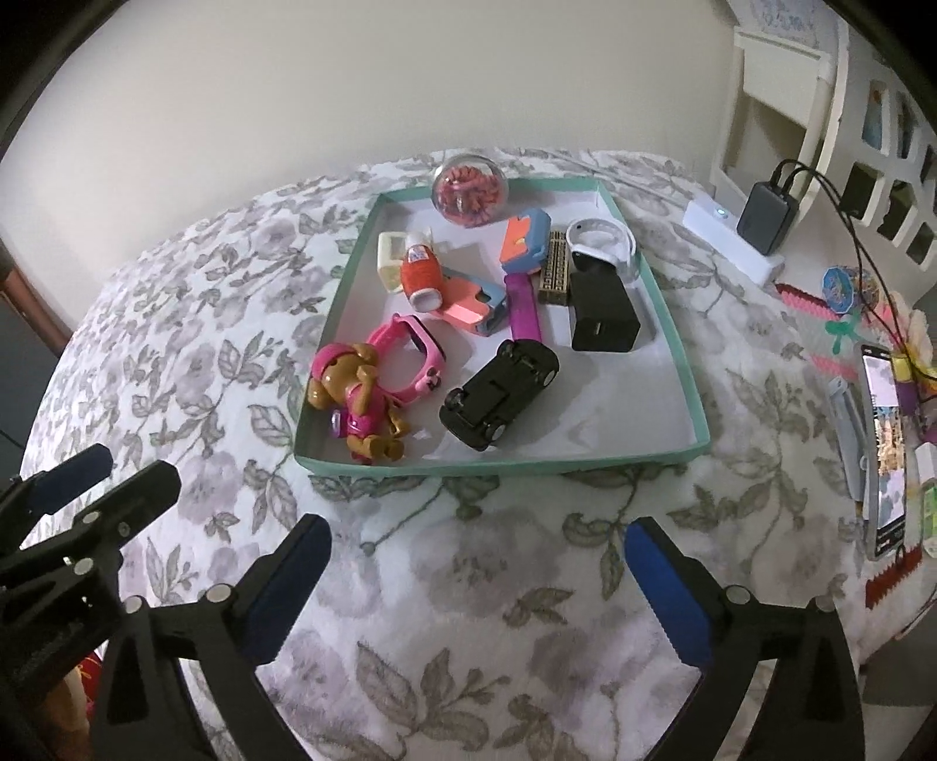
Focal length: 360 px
* **the car seen at x=479, y=410 span across:** 32 millimetres
* **the car seen at x=479, y=410 measured length:** 73 millimetres
* **range to the shallow teal-edged box seen at x=607, y=410:** 210 millimetres
* **lens-to-glue bottle distance:** 224 millimetres
